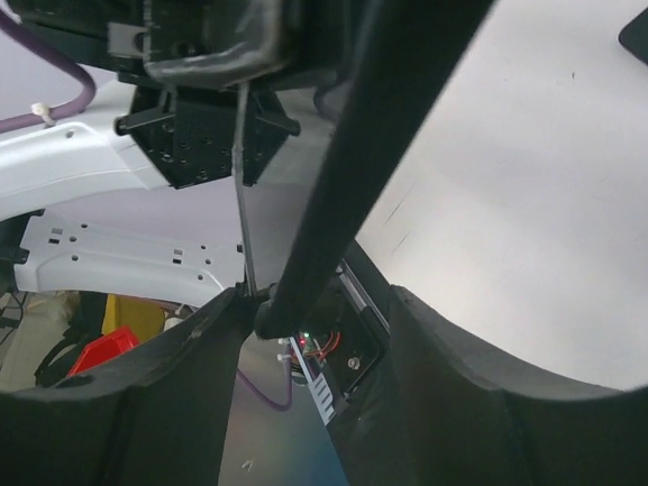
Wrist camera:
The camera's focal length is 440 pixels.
When pixel column 486, row 322 and pixel column 421, row 373 are compared by camera distance, the farther is pixel column 486, row 322.
Measured from the camera, pixel column 304, row 402 is 0.533 m away.
Depth-wise, of pixel column 620, row 24 and pixel column 614, row 258, the nearer is pixel column 614, row 258.
Pixel column 480, row 226 appears at a camera distance of 0.425 m.
In camera coordinates, pixel column 328, row 309 has a depth of 0.518 m.
